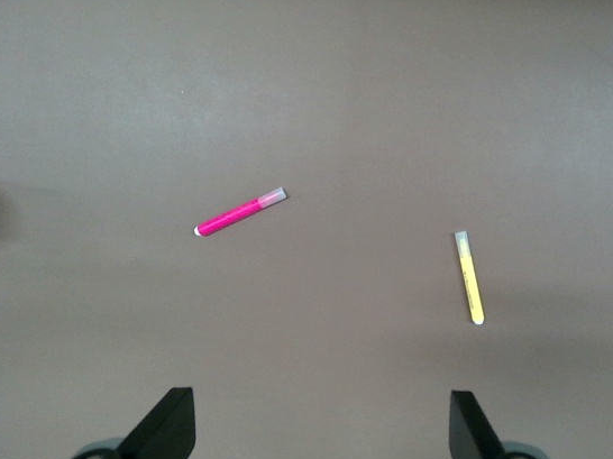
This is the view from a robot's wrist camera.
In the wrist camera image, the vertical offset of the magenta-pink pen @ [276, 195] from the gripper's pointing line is seven centimetres up.
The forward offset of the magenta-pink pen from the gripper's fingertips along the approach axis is forty-three centimetres.
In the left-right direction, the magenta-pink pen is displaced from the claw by nine centimetres left.
